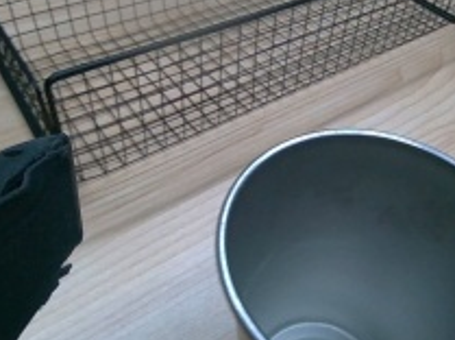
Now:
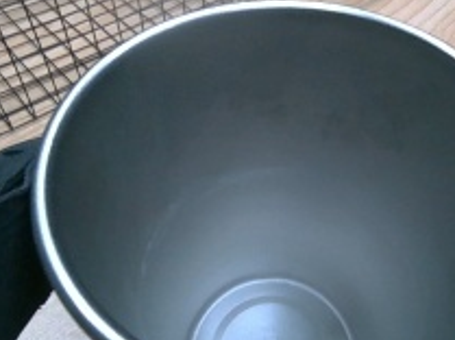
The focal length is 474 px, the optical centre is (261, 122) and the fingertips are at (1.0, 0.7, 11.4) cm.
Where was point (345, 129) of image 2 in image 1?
[396, 220]
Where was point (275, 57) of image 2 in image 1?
[353, 167]
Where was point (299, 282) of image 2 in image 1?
[342, 329]
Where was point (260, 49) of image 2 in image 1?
[344, 162]
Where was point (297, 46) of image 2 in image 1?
[369, 161]
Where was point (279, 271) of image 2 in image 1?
[328, 318]
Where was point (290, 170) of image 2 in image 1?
[351, 245]
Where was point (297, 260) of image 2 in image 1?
[343, 311]
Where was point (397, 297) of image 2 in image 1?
out of view
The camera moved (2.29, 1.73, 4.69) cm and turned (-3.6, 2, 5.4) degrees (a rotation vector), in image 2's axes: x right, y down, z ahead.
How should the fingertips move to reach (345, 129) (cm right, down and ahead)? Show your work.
In image 1: (396, 220)
Lens distortion: small
Corrected for the turn = (396, 220) rotated by (3.6, -2, -5.4) degrees = (384, 177)
Disparity in y = 177 − 129 = 48 px
Pixels from centre = 177 − 122 = 55 px
Depth = (focal length × move down − pixels from centre × move ahead) ÷ disparity = (474 × 1.73 − 55 × 4.69) ÷ 48 = (820.02 − 257.95) ÷ 48 = 562.07 ÷ 48 = 11.7 cm
Right of the camera = (x − centre x) × depth ÷ focal length = (345 − 261) × 11.7 ÷ 474 = 2.1 cm
Down from the camera = (y − centre y) × depth ÷ focal length = (129 − 122) × 11.7 ÷ 474 = 0.2 cm
From the fingertips = (right, down, depth) − fingertips = (2.1, 0.2, 11.7) − (1.0, 0.7, 11.4) = (1.1, -0.5, 0.3) cm
Between the fingers? maybe
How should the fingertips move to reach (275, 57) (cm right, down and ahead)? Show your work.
In image 1: (353, 167)
Lens distortion: small
Corrected for the turn = (353, 167) rotated by (3.6, -2, -5.4) degrees = (338, 129)
Disparity in y = 129 − 57 = 72 px
Pixels from centre = 129 − 122 = 7 px
Depth = (focal length × move down − pixels from centre × move ahead) ÷ disparity = (474 × 1.73 − 7 × 4.69) ÷ 72 = (820.02 − 32.83) ÷ 72 = 787.19 ÷ 72 = 10.9 cm
Right of the camera = (x − centre x) × depth ÷ focal length = (275 − 261) × 10.9 ÷ 474 = 0.3 cm
Down from the camera = (y − centre y) × depth ÷ focal length = (57 − 122) × 10.9 ÷ 474 = -1.5 cm
From the fingertips = (right, down, depth) − fingertips = (0.3, -1.5, 10.9) − (1.0, 0.7, 11.4) = (-0.7, -2.2, -0.5) cm
Between the fingers? no
